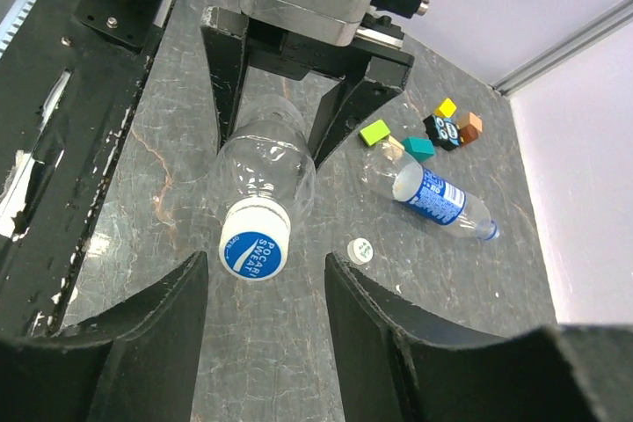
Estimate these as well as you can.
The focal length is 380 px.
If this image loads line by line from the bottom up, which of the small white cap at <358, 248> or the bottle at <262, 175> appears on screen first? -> the small white cap
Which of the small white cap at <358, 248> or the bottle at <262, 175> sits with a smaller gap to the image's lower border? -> the small white cap
